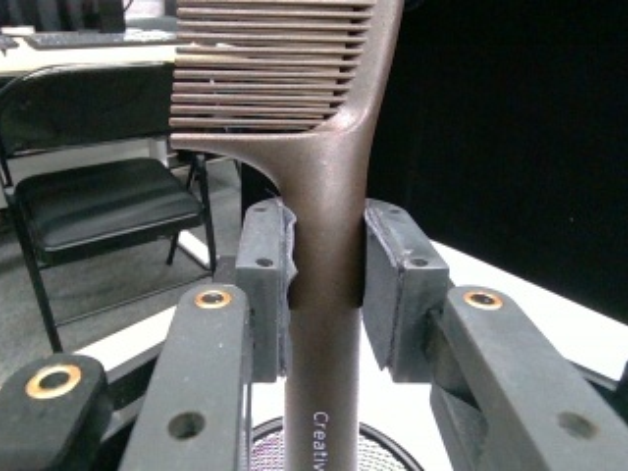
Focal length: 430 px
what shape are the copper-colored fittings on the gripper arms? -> they're round, like little rings.
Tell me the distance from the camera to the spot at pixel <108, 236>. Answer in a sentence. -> The depth is 0.914 meters.
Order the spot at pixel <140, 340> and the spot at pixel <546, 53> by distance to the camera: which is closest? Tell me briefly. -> the spot at pixel <140, 340>
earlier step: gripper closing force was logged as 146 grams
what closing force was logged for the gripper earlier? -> 146 grams
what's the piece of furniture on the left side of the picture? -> it's a black folding chair.
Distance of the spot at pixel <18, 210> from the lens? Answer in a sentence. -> The camera is 0.854 meters from the spot at pixel <18, 210>.
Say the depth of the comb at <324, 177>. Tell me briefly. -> Somewhere near 0.096 meters.
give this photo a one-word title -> grasped
